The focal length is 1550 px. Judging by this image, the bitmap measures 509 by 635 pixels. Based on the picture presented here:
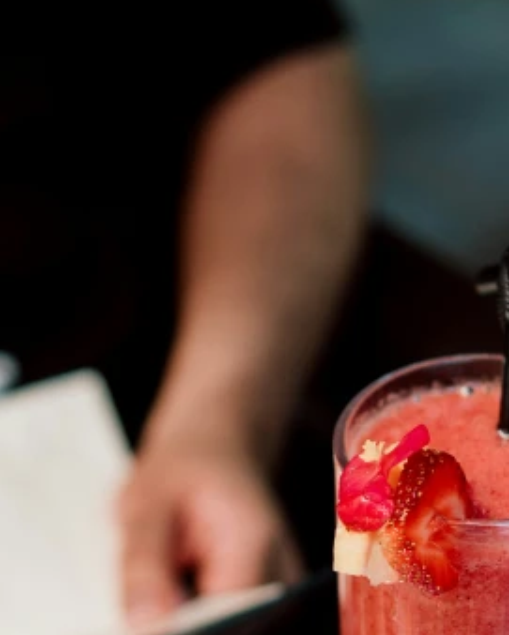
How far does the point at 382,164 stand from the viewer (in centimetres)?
262

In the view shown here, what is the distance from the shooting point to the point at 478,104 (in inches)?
111

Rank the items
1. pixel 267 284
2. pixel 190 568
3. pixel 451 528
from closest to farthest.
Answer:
pixel 451 528
pixel 190 568
pixel 267 284

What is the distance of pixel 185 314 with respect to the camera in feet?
3.52

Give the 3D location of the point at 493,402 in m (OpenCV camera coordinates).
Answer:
(0.08, 0.03, 0.53)

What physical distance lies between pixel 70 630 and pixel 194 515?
109 millimetres

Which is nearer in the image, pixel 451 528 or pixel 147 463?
pixel 451 528

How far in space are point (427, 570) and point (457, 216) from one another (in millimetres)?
2015

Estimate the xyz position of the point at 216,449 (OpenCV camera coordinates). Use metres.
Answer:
(-0.02, 0.08, 0.90)

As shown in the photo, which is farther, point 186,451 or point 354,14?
point 354,14

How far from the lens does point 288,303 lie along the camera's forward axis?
1.03 metres

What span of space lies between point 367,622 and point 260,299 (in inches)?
21.4

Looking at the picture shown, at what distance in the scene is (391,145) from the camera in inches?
106

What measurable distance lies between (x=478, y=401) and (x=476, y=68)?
249cm

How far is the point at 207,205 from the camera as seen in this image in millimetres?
1121

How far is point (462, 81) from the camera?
2897mm

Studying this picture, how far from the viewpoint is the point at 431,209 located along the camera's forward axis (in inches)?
97.3

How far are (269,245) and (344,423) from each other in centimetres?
56

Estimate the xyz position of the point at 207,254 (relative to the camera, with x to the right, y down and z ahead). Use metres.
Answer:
(-0.03, -0.04, 1.09)

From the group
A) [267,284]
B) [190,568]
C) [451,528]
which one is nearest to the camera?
[451,528]

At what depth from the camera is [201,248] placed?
110cm

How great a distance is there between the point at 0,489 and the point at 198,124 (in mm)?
387

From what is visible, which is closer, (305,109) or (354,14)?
(305,109)
